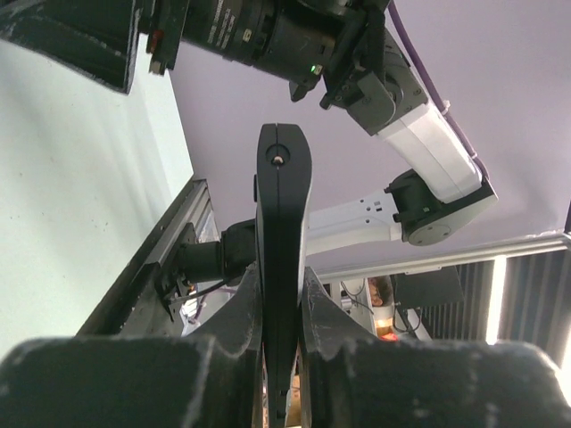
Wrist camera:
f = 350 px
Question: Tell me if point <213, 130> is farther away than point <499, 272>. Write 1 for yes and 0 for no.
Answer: 0

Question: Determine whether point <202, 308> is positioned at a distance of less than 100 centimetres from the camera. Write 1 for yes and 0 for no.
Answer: 1

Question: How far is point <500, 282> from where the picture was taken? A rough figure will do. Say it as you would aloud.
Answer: Three hundred seventeen centimetres.

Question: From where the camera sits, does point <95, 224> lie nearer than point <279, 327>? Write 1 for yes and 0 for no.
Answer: 0

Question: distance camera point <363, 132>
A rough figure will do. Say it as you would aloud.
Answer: Eighty centimetres.

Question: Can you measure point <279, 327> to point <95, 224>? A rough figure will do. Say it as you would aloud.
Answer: Thirty-one centimetres.

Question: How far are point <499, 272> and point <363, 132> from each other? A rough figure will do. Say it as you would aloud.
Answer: Three hundred four centimetres.

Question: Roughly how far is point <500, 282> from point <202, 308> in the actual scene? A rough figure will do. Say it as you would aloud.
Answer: Three hundred thirty-four centimetres.

